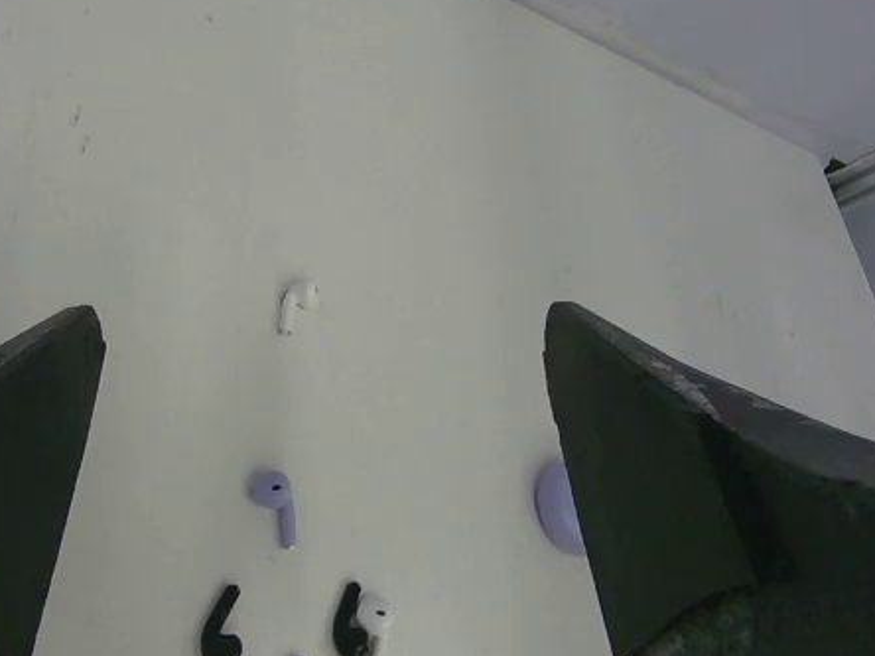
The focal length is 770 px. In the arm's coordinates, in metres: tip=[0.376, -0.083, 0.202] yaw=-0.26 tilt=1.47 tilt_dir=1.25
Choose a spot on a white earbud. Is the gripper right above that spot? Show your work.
White earbud: at (304, 292)
Spot straight below the gripper: (63, 512)
Offset right in the picture ≈ 0.095 m
Offset up in the picture ≈ 0.112 m
Picture right, in the arm's axes = (cos(yaw), sin(yaw)) = (cos(-0.26), sin(-0.26)) = (0.966, -0.257)
Picture up, in the arm's axes = (-sin(yaw), cos(yaw)) = (0.257, 0.966)
Move = offset right × picture right + offset up × picture up = 0.095 × (0.966, -0.257) + 0.112 × (0.257, 0.966) = (0.121, 0.084) m
New position = tip + move = (0.376, -0.083) + (0.121, 0.084) = (0.497, 0.001) m
Length of the move = √(0.121² + 0.084²) = 0.147 m
Lined up (within 0.02 m)? 0.147 ≥ 0.02, so no
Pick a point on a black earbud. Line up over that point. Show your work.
Black earbud: at (221, 647)
Spot straight below the gripper: (63, 512)
Offset right in the picture ≈ 0.066 m
Offset up in the picture ≈ -0.042 m
Picture right, in the arm's axes = (cos(yaw), sin(yaw)) = (cos(-0.26), sin(-0.26)) = (0.966, -0.257)
Picture up, in the arm's axes = (-sin(yaw), cos(yaw)) = (0.257, 0.966)
Move = offset right × picture right + offset up × picture up = 0.066 × (0.966, -0.257) + (-0.042) × (0.257, 0.966) = (0.053, -0.058) m
New position = tip + move = (0.376, -0.083) + (0.053, -0.058) = (0.429, -0.141) m
Length of the move = √(0.053² + (-0.058)²) = 0.079 m
Already lined up (within 0.02 m)? 0.079 ≥ 0.02, so no
